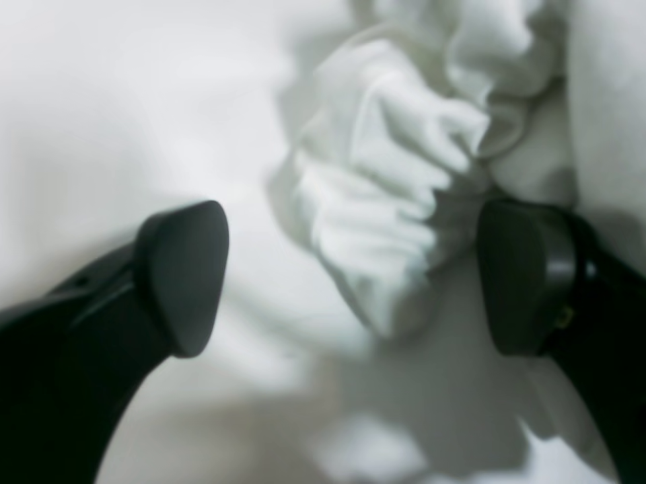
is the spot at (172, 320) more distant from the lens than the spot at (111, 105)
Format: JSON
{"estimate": false}
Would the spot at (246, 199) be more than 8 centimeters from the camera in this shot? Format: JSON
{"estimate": true}
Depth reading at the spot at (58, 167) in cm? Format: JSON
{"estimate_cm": 13.9}
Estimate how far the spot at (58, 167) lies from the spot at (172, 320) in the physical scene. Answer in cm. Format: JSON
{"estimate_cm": 9.5}
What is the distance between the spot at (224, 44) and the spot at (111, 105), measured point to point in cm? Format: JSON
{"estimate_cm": 4.8}
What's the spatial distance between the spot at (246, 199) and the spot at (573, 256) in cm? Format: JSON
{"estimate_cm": 10.1}
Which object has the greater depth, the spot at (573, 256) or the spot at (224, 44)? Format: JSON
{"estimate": "spot at (224, 44)"}
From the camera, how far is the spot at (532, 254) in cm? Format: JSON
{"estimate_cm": 6.7}
